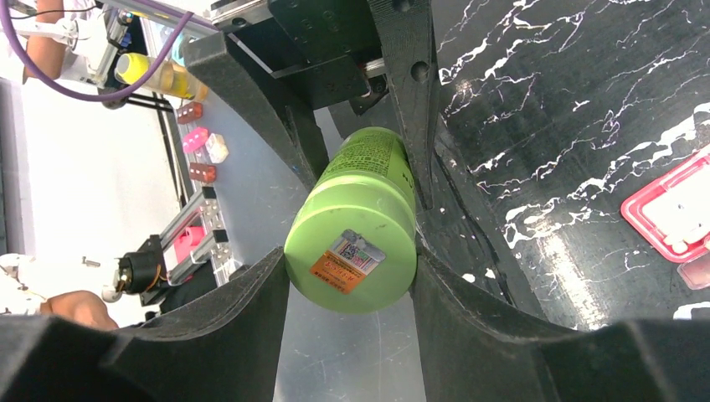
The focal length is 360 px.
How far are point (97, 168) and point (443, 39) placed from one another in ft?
8.06

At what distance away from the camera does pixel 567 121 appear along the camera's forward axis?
14.78 inches

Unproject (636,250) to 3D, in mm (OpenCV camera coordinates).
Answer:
(264, 43, 337)

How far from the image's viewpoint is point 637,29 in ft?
1.11

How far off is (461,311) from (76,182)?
261.6 centimetres

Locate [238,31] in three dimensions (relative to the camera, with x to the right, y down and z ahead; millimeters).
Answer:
(-51, -75, 156)

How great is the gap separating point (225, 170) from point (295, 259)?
2.388 feet

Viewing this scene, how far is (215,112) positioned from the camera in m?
0.83

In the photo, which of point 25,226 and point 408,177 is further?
point 25,226

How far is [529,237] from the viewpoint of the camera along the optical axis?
0.40 meters

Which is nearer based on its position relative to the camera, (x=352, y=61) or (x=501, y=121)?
(x=352, y=61)

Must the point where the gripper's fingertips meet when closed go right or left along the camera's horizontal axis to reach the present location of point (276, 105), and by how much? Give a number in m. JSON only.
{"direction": "left", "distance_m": 0.037}

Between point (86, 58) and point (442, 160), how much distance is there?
4.562 ft

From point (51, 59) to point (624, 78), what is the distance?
162.6cm

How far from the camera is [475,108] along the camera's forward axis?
0.44 meters

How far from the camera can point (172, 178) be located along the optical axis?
261.5cm

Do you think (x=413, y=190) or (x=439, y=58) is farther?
(x=439, y=58)

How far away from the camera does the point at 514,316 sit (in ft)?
0.25

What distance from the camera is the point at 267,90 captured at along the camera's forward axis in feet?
0.56

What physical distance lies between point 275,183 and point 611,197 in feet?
1.73

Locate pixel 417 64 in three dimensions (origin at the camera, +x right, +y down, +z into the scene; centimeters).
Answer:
(2.7, -6.1, 15.7)

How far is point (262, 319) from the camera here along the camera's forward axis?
0.10 metres

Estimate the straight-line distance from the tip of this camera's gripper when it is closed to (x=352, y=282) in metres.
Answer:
0.02

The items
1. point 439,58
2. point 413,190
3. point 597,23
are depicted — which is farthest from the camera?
point 439,58

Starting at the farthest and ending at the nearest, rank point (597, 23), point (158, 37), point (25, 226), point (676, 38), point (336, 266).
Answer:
point (25, 226) → point (158, 37) → point (597, 23) → point (676, 38) → point (336, 266)

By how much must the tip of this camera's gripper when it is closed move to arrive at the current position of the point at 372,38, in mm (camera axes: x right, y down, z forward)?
(10, -97, 21)

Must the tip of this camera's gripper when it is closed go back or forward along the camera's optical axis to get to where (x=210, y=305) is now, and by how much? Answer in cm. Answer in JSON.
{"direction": "back", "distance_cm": 6.4}
